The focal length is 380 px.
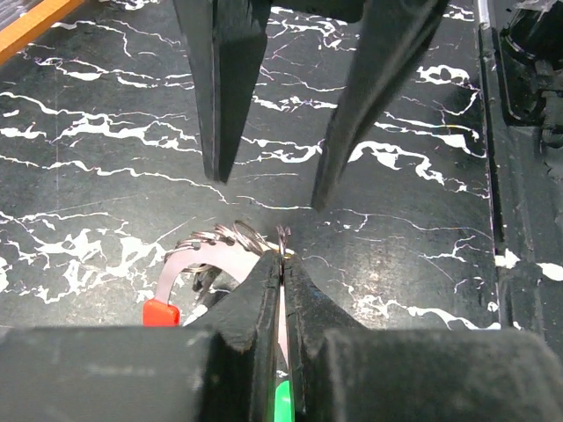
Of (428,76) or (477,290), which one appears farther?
(428,76)

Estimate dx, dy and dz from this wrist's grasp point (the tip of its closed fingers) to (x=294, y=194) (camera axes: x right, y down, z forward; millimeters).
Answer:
(9, -31, 126)

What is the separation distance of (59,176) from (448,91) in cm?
32.3

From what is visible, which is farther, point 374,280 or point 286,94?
point 286,94

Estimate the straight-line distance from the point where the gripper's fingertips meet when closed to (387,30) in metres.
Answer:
0.088

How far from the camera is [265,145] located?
296mm

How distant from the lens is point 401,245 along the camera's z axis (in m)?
0.259

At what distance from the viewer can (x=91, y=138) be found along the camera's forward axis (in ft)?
0.961

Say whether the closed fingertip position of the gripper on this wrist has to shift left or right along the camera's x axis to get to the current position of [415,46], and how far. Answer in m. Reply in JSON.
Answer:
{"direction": "right", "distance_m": 0.038}

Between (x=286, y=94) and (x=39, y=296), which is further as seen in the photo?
(x=286, y=94)

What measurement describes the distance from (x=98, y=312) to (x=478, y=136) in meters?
0.309

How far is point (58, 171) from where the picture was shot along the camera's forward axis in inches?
10.93

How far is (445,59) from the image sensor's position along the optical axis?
1.159ft

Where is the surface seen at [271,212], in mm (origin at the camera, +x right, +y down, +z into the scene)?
(-7, 1, 268)

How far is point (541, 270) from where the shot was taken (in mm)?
255

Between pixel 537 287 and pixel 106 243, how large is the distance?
29.0cm

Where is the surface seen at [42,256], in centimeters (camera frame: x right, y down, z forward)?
(-15.4, 2.9, 24.6)

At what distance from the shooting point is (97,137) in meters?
0.294

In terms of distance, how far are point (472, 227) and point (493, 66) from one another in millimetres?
184

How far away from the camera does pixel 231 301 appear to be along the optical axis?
0.094 m

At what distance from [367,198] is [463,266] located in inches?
3.13

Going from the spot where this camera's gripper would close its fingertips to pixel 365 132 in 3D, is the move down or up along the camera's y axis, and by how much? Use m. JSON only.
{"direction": "up", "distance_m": 0.045}

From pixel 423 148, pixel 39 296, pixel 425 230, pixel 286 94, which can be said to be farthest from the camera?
pixel 286 94

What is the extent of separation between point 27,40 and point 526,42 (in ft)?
1.418

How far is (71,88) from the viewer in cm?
31.7

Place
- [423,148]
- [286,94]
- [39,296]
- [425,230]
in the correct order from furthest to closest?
[286,94]
[423,148]
[425,230]
[39,296]

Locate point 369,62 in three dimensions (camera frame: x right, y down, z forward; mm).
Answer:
(25, -42, 106)
